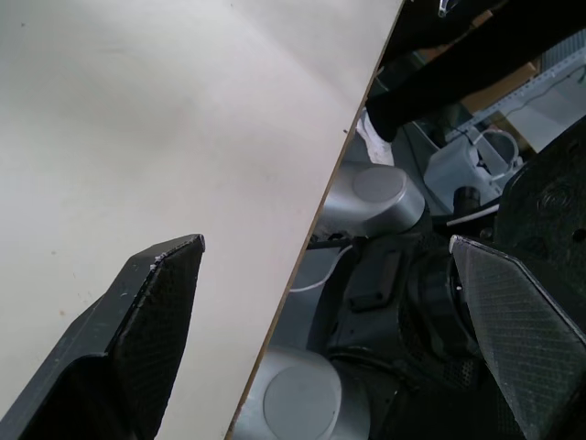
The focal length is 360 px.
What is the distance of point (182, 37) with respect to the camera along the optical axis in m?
0.19

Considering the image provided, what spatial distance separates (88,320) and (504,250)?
3.36 inches

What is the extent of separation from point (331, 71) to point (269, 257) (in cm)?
14.6

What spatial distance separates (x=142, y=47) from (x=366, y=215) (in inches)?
11.13

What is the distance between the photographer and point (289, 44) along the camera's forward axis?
0.23 meters

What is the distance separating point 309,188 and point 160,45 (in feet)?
0.34

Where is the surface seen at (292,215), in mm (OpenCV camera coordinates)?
(-1, -2, 178)

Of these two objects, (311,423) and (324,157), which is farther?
(311,423)

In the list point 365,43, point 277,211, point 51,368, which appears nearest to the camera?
point 51,368

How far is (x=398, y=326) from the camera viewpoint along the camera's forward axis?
29.0cm

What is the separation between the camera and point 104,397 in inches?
2.30

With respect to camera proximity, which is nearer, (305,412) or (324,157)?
(324,157)

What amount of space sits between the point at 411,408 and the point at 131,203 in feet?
0.94

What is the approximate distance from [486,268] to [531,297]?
0.061 ft

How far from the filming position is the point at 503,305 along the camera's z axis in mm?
78

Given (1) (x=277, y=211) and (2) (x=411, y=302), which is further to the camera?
(2) (x=411, y=302)

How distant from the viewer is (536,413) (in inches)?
2.58

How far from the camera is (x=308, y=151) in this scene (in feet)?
0.66

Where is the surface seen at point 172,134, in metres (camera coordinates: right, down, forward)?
(-0.055, -0.038, 0.161)

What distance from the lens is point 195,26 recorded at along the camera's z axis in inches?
7.69

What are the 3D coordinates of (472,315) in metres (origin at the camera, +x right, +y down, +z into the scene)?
(0.048, 0.026, 0.095)

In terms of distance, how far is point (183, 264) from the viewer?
8.5 centimetres

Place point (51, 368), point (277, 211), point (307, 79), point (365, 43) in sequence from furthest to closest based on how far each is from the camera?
point (365, 43) → point (307, 79) → point (277, 211) → point (51, 368)
